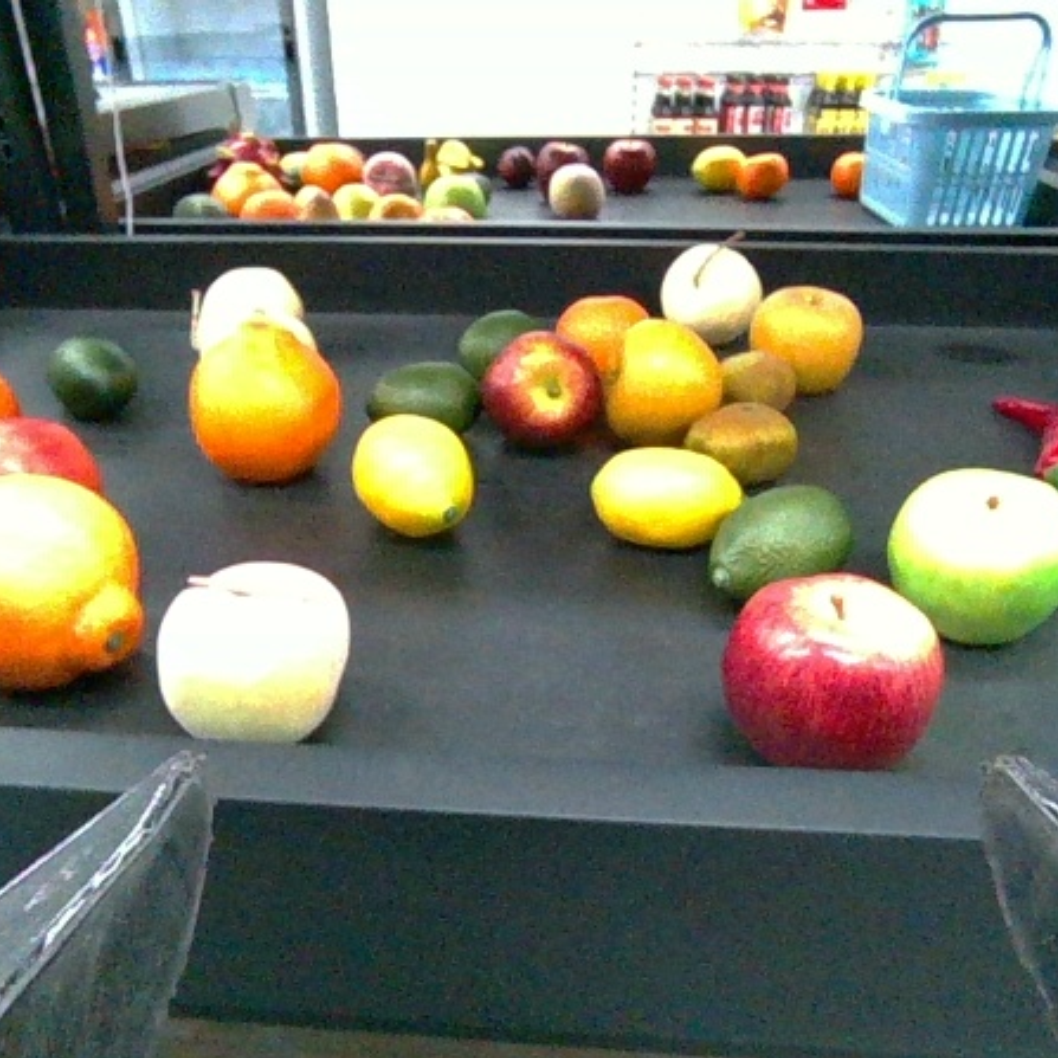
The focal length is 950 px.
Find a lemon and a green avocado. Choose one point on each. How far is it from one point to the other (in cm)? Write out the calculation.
Lemon: pixel (666, 498), depth ~ 52.3 cm
Green avocado: pixel (779, 538), depth ~ 47.7 cm
Difference across the image ~ 5.6 cm
Depth difference = 52.3 - 47.7 = 4.6 cm
Distance = sqrt(difference across the image**2 + depth difference**2) = sqrt(5.6**2 + 4.6**2) = 7.2 cm
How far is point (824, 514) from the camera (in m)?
0.488
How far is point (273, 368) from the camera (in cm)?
58.2
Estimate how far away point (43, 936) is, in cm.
7.1
